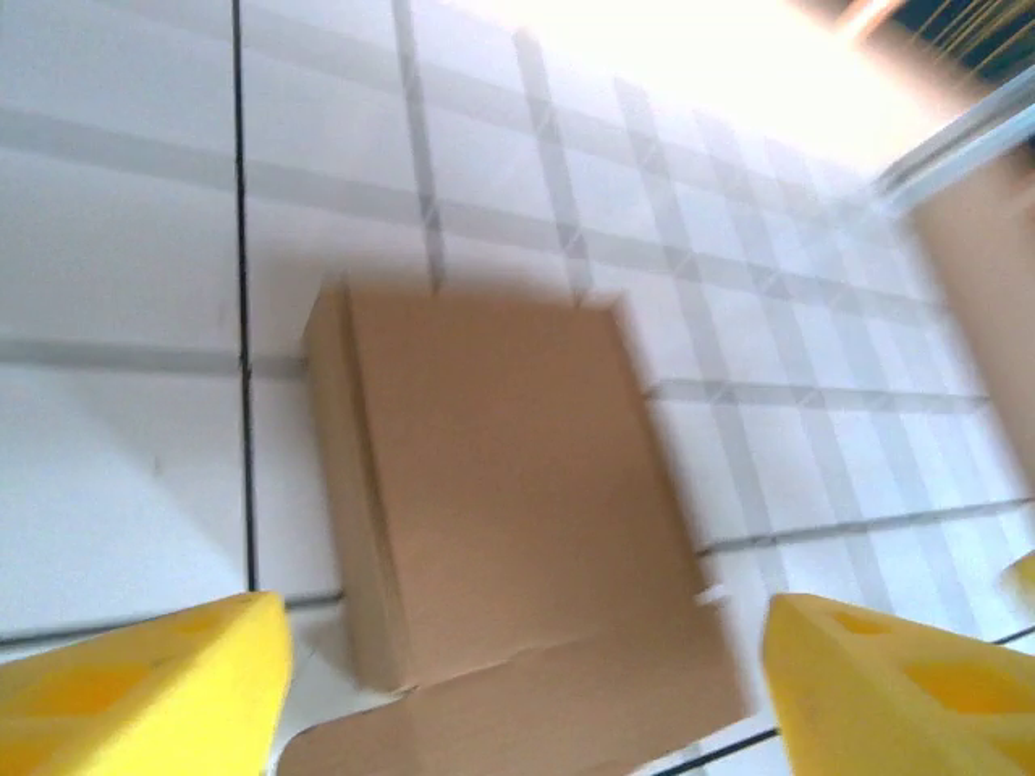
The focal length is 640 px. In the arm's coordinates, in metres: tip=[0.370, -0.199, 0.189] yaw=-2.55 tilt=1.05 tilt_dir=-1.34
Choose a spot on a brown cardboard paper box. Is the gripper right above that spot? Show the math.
Brown cardboard paper box: at (523, 574)
Going straight down, the gripper lands at: (258, 681)
Offset right in the image ≈ 0.080 m
Offset up in the image ≈ 0.038 m
Image right, in the arm's axes = (cos(yaw), sin(yaw)) = (cos(-2.55), sin(-2.55)) = (-0.830, -0.558)
Image up, in the arm's axes = (-sin(yaw), cos(yaw)) = (0.558, -0.830)
Move = offset right × image right + offset up × image up = 0.080 × (-0.830, -0.558) + 0.038 × (0.558, -0.830) = (-0.045, -0.076) m
New position = tip + move = (0.370, -0.199) + (-0.045, -0.076) = (0.325, -0.275) m
Length of the move = √((-0.045)² + (-0.076)²) = 0.088 m
Lined up (within 0.02 m)? 0.088 ≥ 0.02, so no
